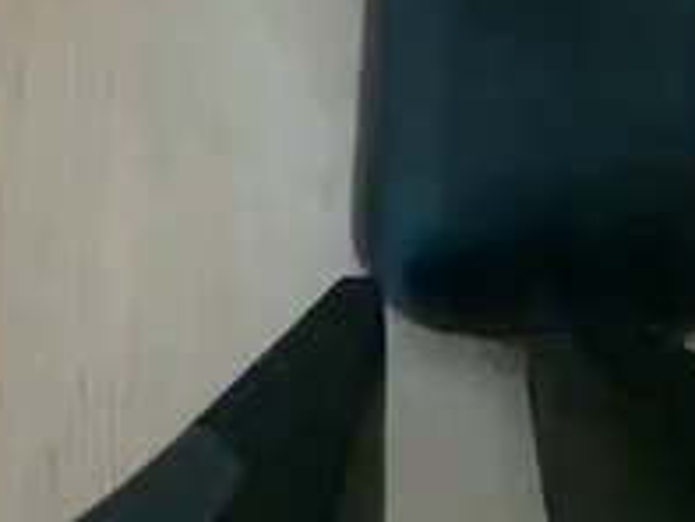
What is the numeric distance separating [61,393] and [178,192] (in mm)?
26

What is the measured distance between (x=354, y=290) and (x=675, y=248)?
3.6 cm

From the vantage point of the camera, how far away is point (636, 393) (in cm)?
8.0

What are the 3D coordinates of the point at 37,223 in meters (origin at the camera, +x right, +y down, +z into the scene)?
(-0.036, -0.005, 0.134)

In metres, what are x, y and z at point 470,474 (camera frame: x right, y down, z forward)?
(0.013, 0.022, 0.124)

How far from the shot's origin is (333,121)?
0.443 feet

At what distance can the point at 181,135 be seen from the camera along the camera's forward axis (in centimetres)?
13.6

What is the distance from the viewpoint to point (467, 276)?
0.392 feet

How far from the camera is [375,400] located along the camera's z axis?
0.082 m

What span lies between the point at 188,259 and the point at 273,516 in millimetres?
70

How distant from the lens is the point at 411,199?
121 millimetres

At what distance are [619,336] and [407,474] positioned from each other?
4.0cm

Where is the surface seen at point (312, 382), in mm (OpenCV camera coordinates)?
(-3, 8, 82)

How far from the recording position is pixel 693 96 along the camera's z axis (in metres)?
0.119

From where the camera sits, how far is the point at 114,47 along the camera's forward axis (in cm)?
13.9

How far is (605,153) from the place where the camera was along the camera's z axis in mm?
117

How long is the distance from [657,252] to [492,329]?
2.0cm

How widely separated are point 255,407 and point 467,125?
51mm
